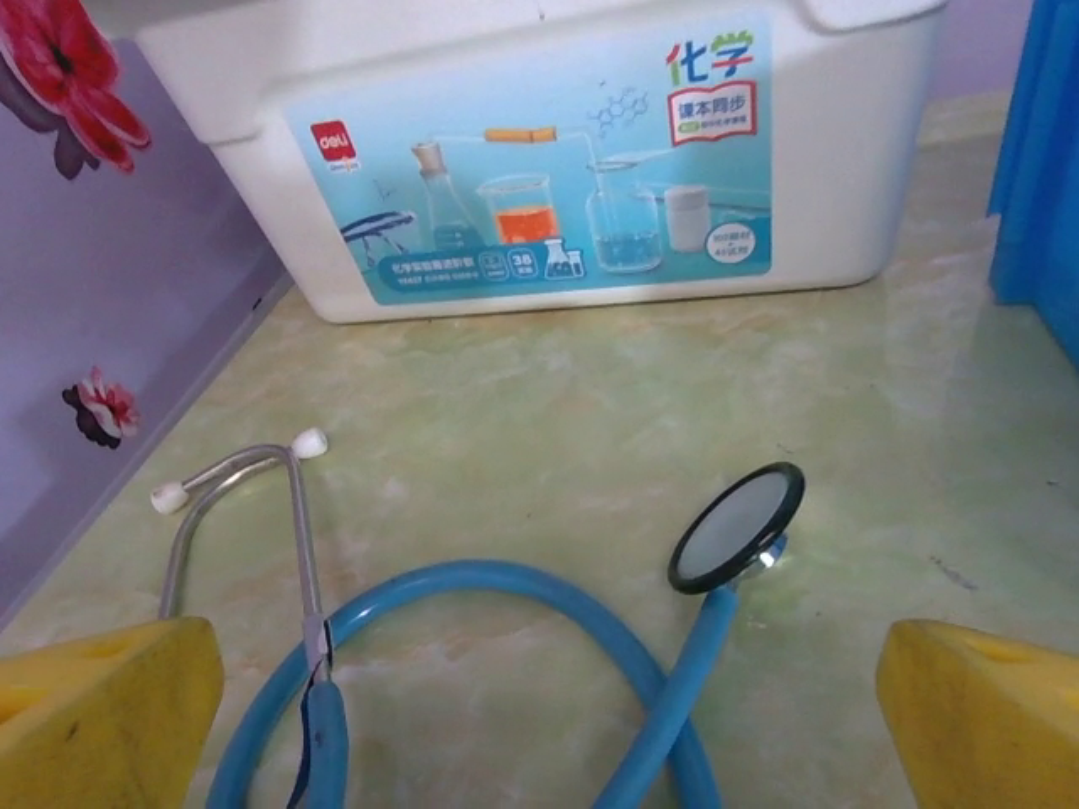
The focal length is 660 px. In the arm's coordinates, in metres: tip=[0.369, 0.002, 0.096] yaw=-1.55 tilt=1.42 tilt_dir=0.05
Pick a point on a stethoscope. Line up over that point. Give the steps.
Stethoscope: pixel (735, 540)
Going straight down, the gripper lands at: (613, 803)
Error right in the image ≈ 0.037 m
Error up in the image ≈ 0.054 m
Image right, in the arm's axes = (cos(yaw), sin(yaw)) = (cos(-1.55), sin(-1.55)) = (0.021, -1.000)
Image up, in the arm's axes = (-sin(yaw), cos(yaw)) = (1.000, 0.021)
Move = error right · image right + error up · image up = 0.037 · (0.021, -1.000) + 0.054 · (1.000, 0.021) = (0.055, -0.036) m
Target = tip + move = (0.369, 0.002) + (0.055, -0.036) = (0.424, -0.034) m
Length of the move = √(0.055² + (-0.036)²) = 0.066 m
Lined up to begin with (within 0.02 m)? 0.066 ≥ 0.02, so no
